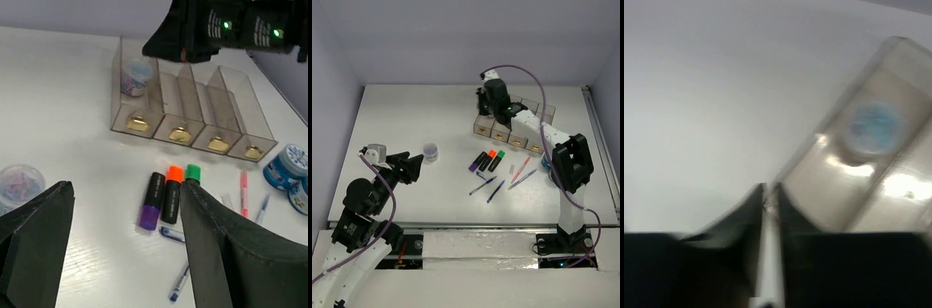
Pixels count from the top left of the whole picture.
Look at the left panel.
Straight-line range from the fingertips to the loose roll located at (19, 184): 28 cm.
